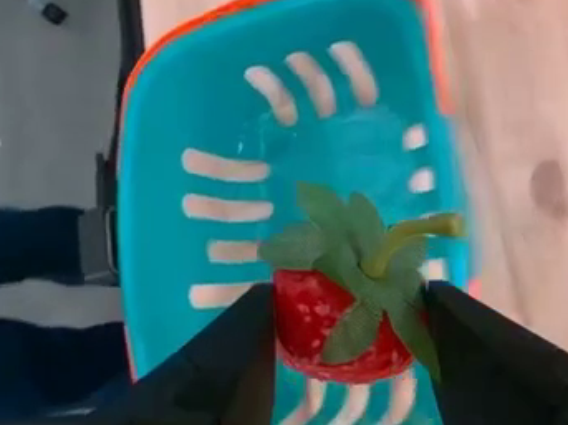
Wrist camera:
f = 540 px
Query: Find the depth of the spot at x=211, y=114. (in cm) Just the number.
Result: 33.5
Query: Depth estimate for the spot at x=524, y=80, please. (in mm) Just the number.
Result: 293
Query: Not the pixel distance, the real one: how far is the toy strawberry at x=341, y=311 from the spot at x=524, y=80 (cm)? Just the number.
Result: 24.8
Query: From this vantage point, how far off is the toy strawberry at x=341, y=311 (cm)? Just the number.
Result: 9.9
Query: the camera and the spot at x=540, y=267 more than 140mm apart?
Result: yes
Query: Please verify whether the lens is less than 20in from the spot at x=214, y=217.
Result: yes
